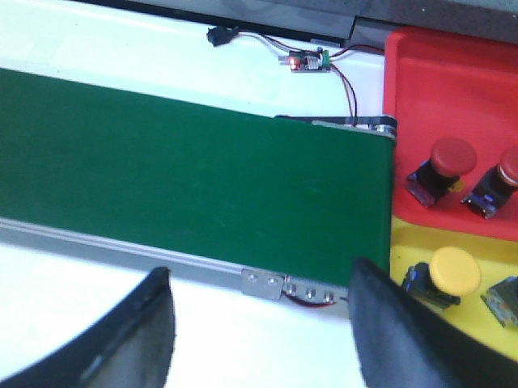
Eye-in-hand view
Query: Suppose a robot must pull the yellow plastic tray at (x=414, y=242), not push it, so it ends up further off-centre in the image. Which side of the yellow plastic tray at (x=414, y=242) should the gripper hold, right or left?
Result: Right.
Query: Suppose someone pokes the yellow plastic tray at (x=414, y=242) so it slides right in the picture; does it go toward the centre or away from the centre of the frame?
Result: Away from the centre.
